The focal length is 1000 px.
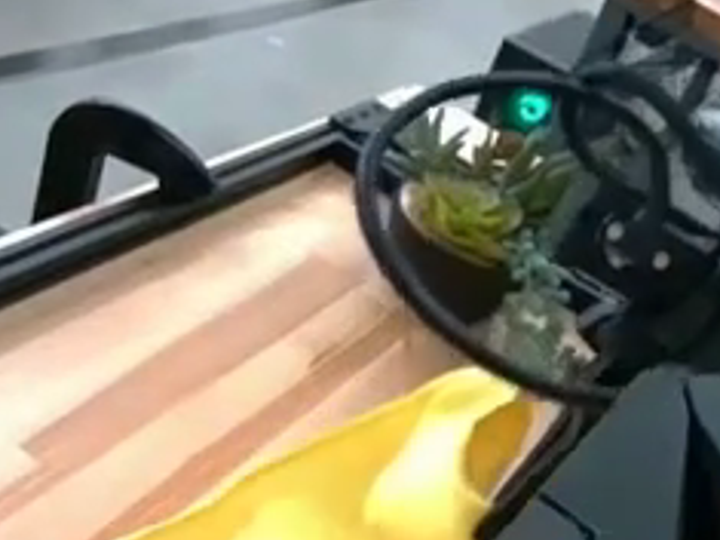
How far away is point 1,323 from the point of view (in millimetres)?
518

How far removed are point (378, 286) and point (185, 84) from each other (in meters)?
2.086

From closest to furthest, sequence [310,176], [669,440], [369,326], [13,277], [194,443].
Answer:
[669,440] < [194,443] < [13,277] < [369,326] < [310,176]

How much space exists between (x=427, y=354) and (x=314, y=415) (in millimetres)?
92

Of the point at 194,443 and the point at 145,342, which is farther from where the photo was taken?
the point at 145,342

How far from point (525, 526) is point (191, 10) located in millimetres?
3014

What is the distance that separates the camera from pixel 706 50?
59.83 inches

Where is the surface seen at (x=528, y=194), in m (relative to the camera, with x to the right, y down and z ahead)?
(0.101, -0.045, 0.591)

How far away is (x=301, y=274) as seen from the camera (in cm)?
61.3

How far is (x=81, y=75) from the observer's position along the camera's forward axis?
250.7 cm

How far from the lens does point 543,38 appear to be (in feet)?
6.990

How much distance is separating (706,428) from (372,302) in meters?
0.526

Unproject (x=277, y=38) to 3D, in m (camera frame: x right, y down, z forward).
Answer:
(-0.221, -0.665, 2.976)

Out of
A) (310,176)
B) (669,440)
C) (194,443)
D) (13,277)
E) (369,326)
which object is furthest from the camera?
(310,176)

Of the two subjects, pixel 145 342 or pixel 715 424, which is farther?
pixel 145 342

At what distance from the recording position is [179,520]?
434 mm

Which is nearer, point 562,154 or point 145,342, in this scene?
point 145,342

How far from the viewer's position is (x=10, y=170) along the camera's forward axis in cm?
213.3

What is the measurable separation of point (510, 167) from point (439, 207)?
55mm

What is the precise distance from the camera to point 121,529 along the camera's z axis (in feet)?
1.445

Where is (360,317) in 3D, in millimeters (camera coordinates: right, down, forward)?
(3, 27, 595)

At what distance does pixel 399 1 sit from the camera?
3484 mm

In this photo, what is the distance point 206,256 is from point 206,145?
1844mm
